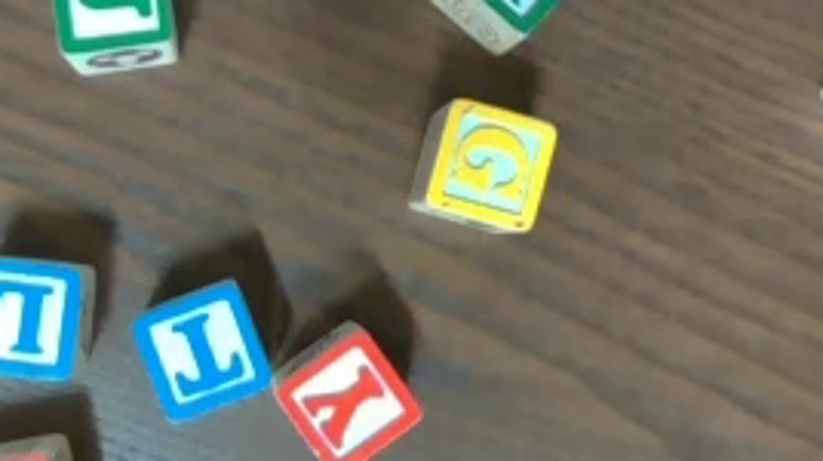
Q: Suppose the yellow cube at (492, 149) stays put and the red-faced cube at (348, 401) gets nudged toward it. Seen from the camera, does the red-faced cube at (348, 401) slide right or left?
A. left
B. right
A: B.
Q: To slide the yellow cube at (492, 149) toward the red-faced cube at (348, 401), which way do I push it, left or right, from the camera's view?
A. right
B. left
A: B.
